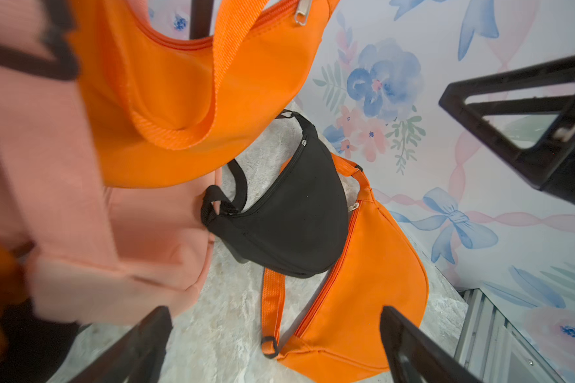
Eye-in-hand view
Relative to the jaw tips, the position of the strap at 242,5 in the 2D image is higher.
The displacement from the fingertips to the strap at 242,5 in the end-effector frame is 19 millimetres to the left, 120 millimetres up and 95 millimetres forward.
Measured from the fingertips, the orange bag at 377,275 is 340 millimetres away.
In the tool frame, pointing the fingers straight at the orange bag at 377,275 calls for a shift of 173 millimetres to the right and 202 millimetres down.
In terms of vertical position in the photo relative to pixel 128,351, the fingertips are further up.
